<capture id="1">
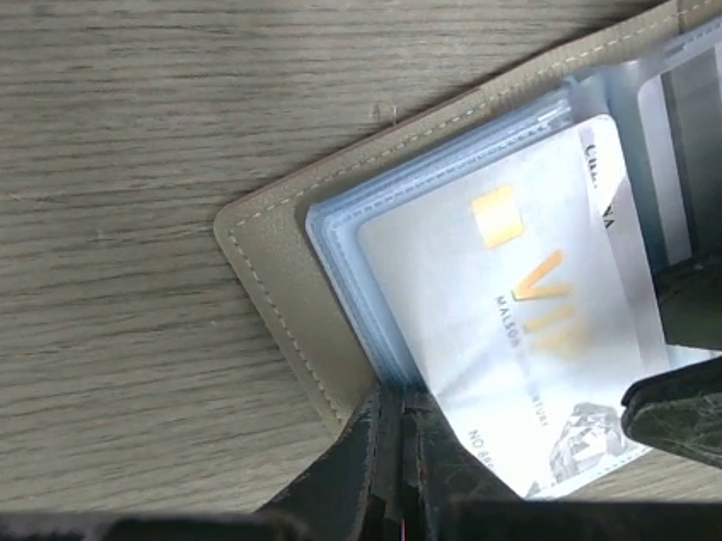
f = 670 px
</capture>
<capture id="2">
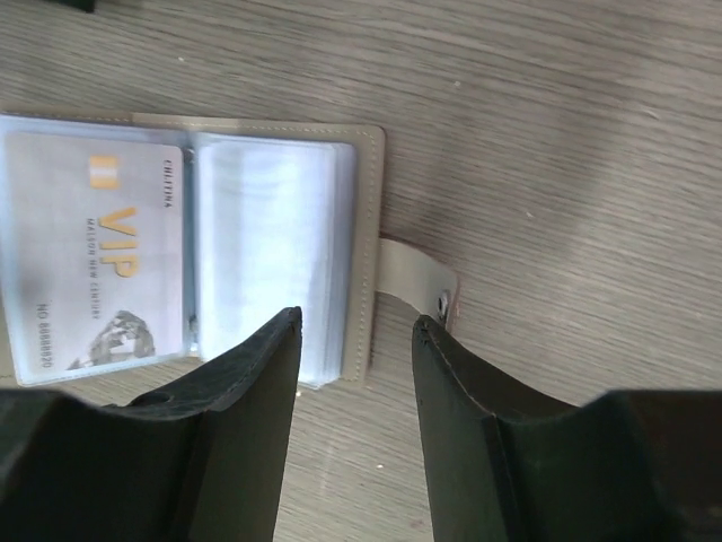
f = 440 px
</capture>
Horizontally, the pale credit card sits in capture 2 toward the left.
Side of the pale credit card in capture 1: right.
